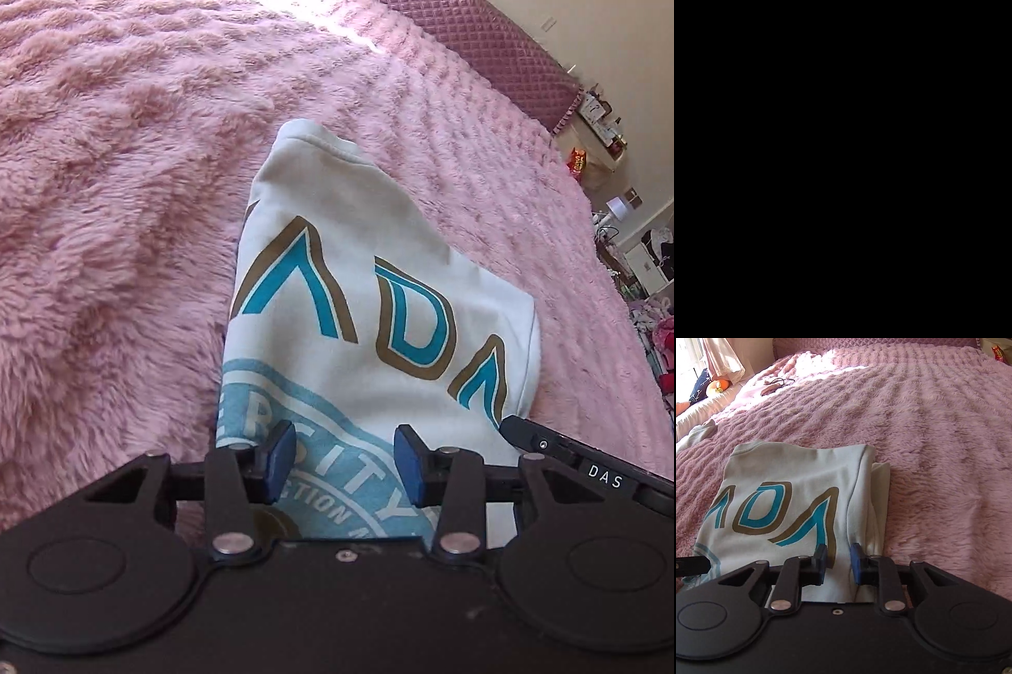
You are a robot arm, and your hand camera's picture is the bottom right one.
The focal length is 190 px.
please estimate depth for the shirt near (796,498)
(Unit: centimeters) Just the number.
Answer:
17.4
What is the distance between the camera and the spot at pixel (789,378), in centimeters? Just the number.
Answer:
102.6
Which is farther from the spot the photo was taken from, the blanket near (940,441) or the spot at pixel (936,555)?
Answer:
blanket near (940,441)
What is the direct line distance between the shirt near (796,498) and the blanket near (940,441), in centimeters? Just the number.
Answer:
21.1
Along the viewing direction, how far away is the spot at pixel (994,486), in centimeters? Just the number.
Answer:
16.4
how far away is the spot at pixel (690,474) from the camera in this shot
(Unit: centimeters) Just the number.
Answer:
33.3
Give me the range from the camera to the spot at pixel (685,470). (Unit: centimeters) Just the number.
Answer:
36.1
